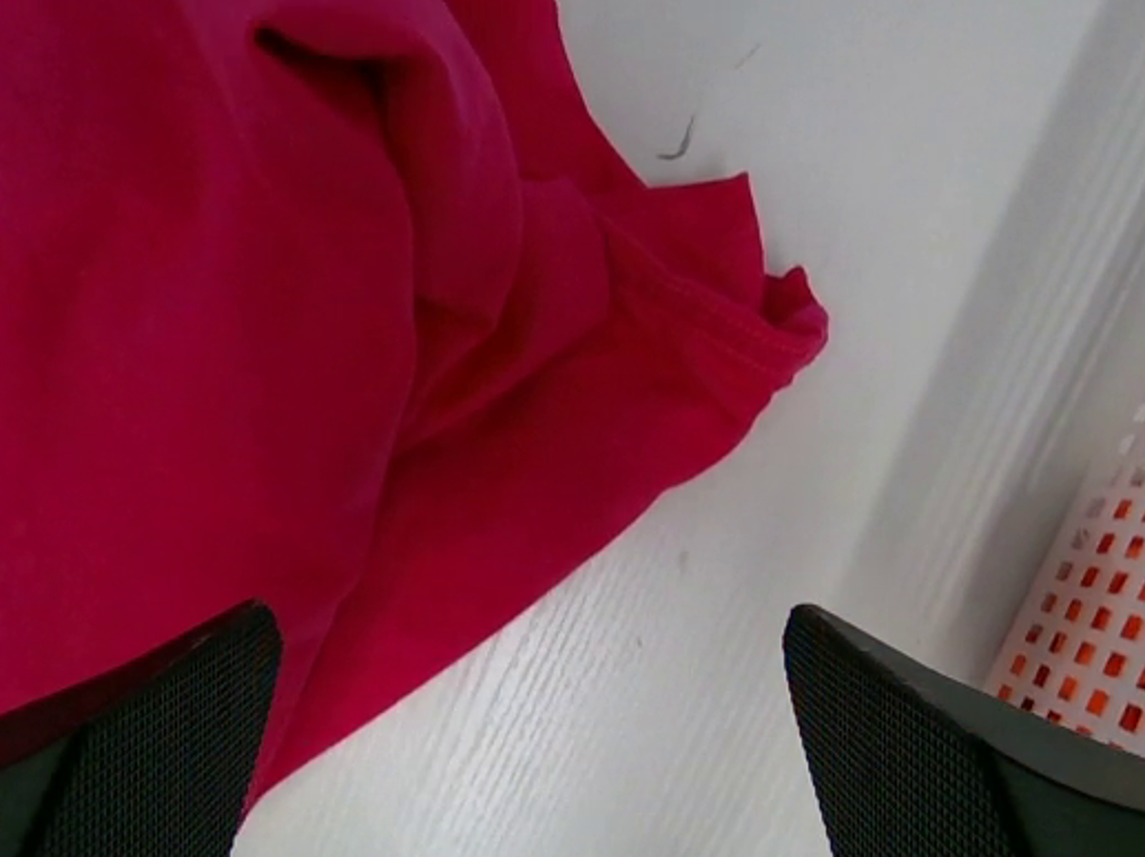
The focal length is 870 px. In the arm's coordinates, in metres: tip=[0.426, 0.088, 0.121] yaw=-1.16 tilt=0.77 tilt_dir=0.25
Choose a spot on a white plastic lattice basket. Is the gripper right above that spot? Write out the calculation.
White plastic lattice basket: at (1126, 647)
Where the gripper would land: (483, 545)
Offset right in the image ≈ 0.157 m
Offset up in the image ≈ -0.021 m
Image right, in the arm's axes = (cos(yaw), sin(yaw)) = (cos(-1.16), sin(-1.16)) = (0.399, -0.917)
Image up, in the arm's axes = (-sin(yaw), cos(yaw)) = (0.917, 0.399)
Move = offset right * image right + offset up * image up = 0.157 * (0.399, -0.917) + (-0.021) * (0.917, 0.399) = (0.043, -0.152) m
Target = tip + move = (0.426, 0.088) + (0.043, -0.152) = (0.469, -0.064) m
Length of the move = sqrt(0.043^2 + (-0.152)^2) = 0.158 m
Lined up (within 0.02 m)? 0.158 >= 0.02, so no
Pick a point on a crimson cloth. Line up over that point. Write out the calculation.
Crimson cloth: at (275, 293)
Where the gripper would land: (483, 545)
Offset right in the image ≈ -0.049 m
Offset up in the image ≈ 0.062 m
Image right, in the arm's axes = (cos(yaw), sin(yaw)) = (cos(-1.16), sin(-1.16)) = (0.399, -0.917)
Image up, in the arm's axes = (-sin(yaw), cos(yaw)) = (0.917, 0.399)
Move = offset right * image right + offset up * image up = -0.049 * (0.399, -0.917) + 0.062 * (0.917, 0.399) = (0.037, 0.070) m
Target = tip + move = (0.426, 0.088) + (0.037, 0.070) = (0.463, 0.158) m
Length of the move = sqrt(0.037^2 + 0.070^2) = 0.079 m
Lined up before the move (within 0.02 m)? 0.079 >= 0.02, so no
